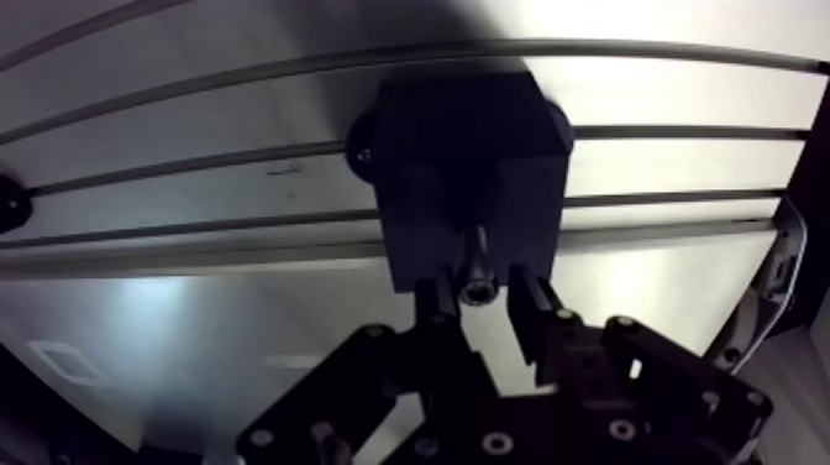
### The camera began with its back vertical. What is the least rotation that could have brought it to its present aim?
47 degrees.

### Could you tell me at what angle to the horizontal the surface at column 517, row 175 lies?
2 degrees.

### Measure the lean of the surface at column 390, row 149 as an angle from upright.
7 degrees.

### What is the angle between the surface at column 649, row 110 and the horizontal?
0 degrees.

